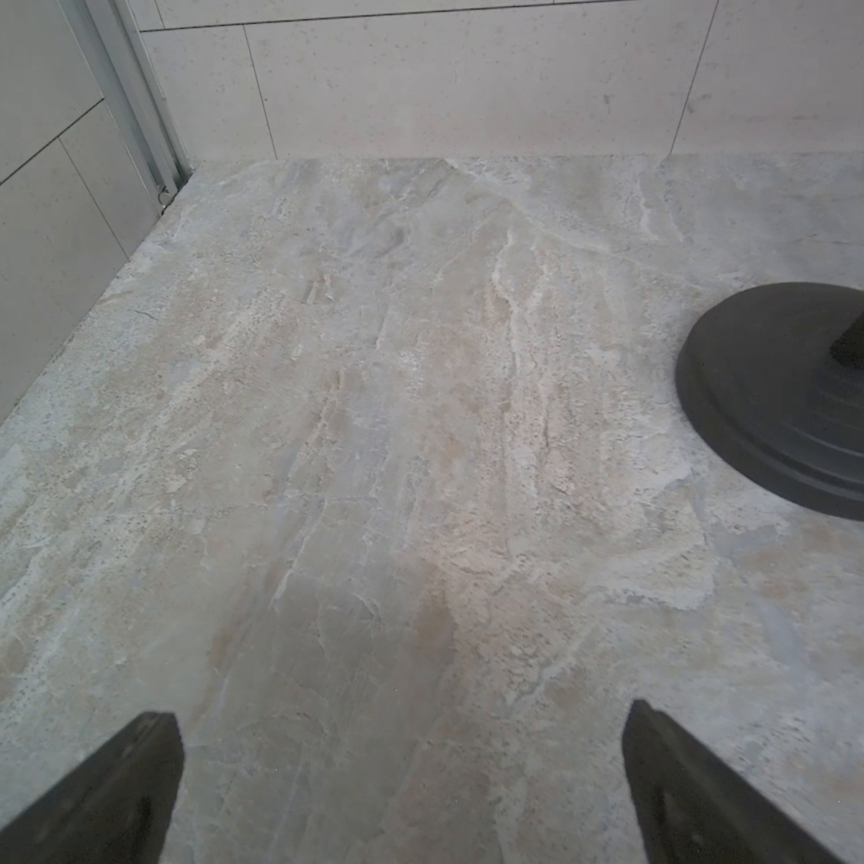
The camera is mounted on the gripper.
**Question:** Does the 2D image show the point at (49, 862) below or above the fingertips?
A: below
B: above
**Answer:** A

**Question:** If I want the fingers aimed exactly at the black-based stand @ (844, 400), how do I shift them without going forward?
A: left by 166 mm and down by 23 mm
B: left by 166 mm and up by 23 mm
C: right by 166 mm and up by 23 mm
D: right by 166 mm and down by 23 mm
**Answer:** C

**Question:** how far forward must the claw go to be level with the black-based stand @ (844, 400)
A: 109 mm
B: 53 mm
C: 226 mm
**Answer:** A

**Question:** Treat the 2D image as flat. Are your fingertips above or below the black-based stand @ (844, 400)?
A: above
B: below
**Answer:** B

